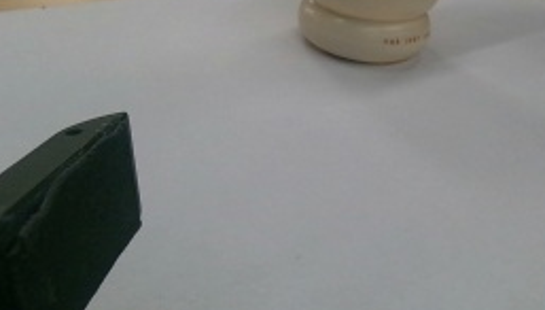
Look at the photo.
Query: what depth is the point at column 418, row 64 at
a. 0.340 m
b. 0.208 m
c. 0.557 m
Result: a.
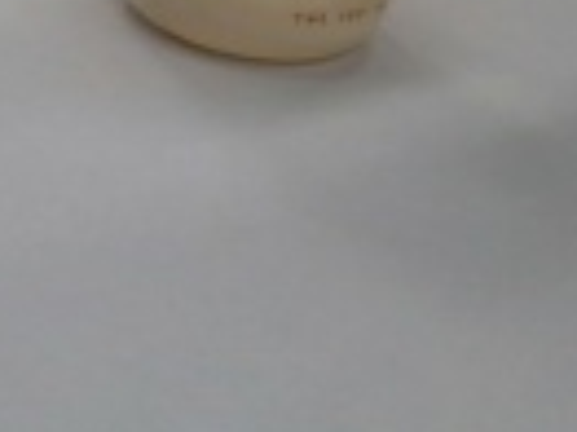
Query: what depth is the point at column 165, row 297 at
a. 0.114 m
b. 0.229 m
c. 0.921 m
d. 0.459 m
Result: b.
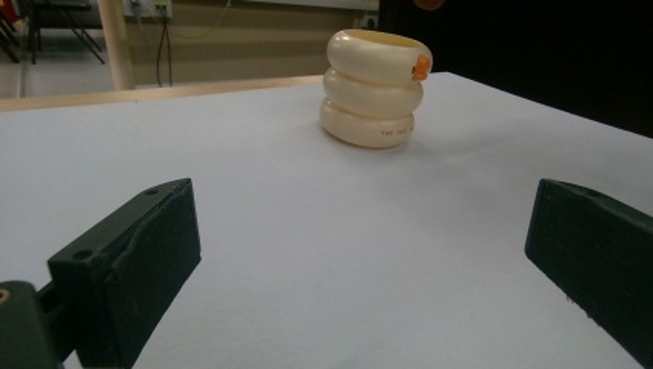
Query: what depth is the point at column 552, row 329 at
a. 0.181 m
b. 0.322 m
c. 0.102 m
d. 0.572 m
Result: a.
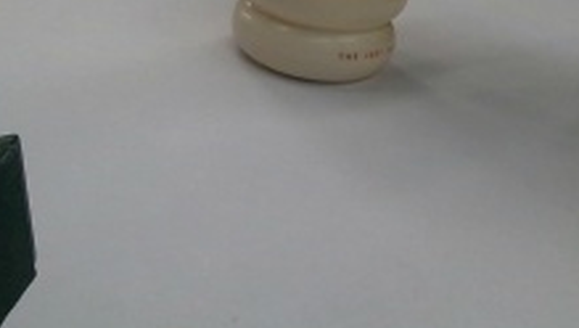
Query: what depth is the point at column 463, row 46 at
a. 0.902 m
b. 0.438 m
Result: b.
